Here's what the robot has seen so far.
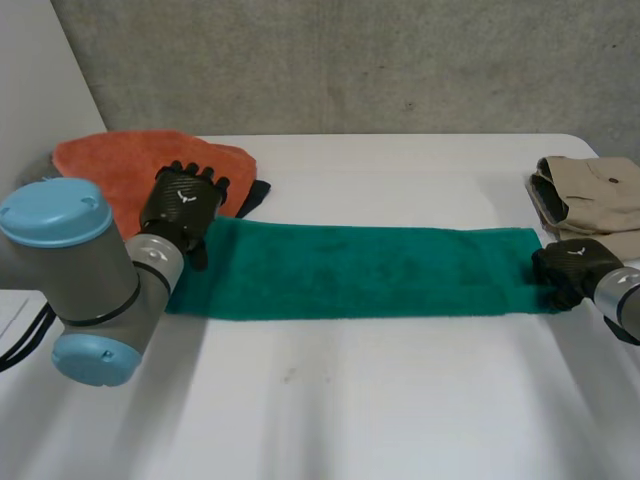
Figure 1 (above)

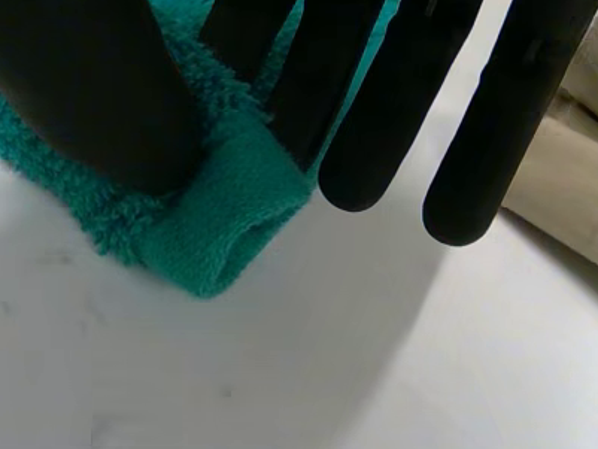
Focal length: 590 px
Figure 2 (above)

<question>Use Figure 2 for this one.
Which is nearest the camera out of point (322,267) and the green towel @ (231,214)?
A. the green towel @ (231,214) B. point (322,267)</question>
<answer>A</answer>
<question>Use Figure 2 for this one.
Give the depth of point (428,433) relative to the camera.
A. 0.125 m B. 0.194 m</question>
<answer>A</answer>
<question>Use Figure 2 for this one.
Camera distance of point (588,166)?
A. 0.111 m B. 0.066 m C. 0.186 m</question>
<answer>C</answer>
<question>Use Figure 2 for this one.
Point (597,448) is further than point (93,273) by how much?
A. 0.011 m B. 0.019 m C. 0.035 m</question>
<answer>C</answer>
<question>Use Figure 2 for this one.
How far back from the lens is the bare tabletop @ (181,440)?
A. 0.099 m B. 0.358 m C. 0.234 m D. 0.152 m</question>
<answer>A</answer>
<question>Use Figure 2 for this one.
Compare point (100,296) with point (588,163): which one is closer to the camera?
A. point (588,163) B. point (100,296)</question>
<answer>B</answer>
